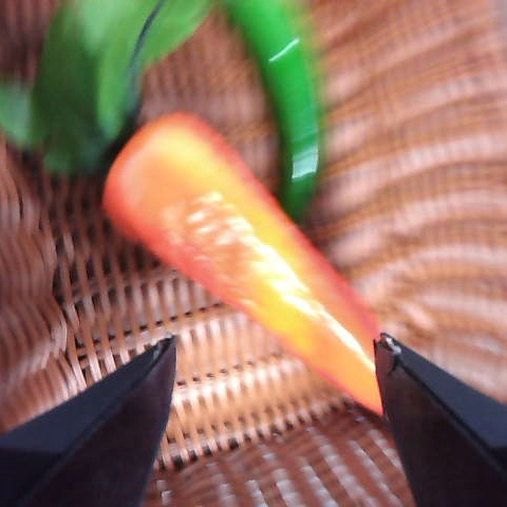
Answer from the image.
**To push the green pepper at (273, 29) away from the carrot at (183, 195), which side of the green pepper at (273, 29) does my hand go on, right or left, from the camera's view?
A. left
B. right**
A

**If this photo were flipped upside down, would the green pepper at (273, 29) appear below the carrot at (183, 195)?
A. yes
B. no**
A

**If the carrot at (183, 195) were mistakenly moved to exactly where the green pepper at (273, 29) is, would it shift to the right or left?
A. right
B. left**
A

